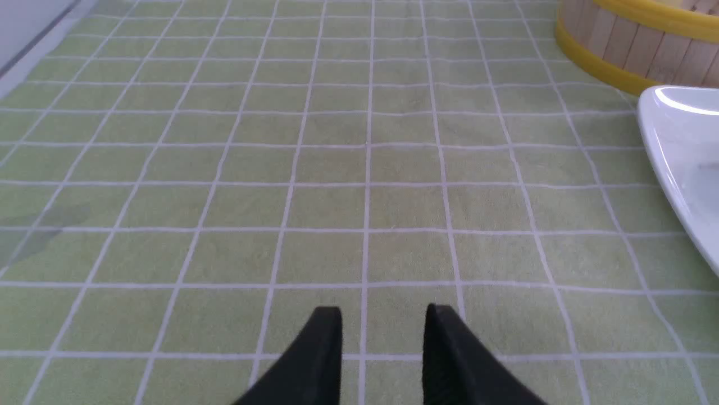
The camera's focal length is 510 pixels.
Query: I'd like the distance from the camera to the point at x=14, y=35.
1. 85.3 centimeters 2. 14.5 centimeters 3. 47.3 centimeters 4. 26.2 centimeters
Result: 3
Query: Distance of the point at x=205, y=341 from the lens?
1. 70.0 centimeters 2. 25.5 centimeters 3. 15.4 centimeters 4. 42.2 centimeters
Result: 2
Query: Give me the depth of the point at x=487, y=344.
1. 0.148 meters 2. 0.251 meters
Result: 2
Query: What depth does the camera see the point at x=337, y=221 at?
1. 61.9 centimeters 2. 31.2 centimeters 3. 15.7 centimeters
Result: 2
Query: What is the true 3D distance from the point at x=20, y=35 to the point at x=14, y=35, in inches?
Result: 0.3 inches.
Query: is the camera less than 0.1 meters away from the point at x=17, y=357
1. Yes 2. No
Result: 2
